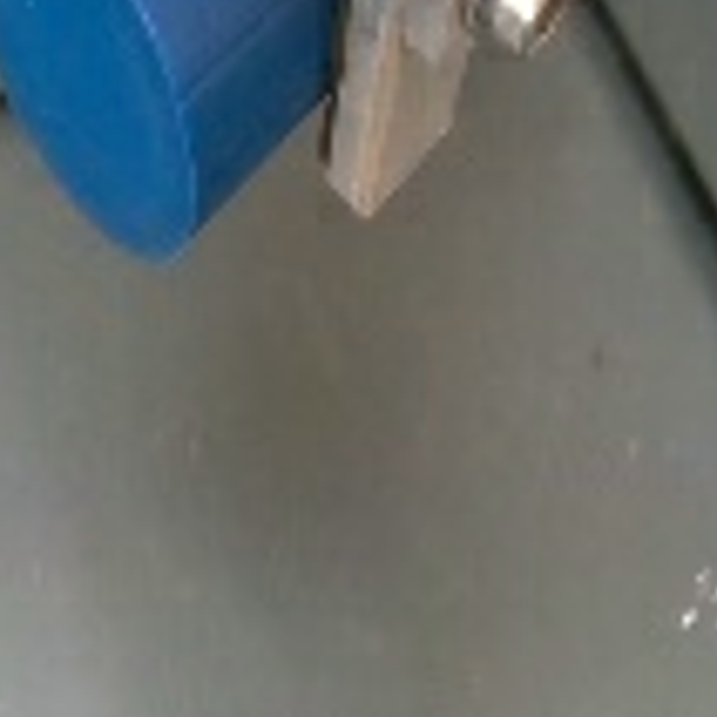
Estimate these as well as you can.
Can you tell me whether point (111, 524) or point (497, 152) is closer to the camera? Reply in plain English.
Looks like point (111, 524).
Quick one: depth of point (409, 118)? Roughly is fine. Reply in plain English.
The depth is 13 cm.
Determine whether point (57, 625) or point (192, 301) is closer to the camera. Reply in plain English.
That's point (57, 625).
Guess how far point (71, 591) is from the lens. Roughly is fine. Reply in plain English.
The camera is 23 cm from point (71, 591).
From point (71, 591), how far is point (497, 152)? Roughly is fine. Reply in plain English.
15 cm or so.
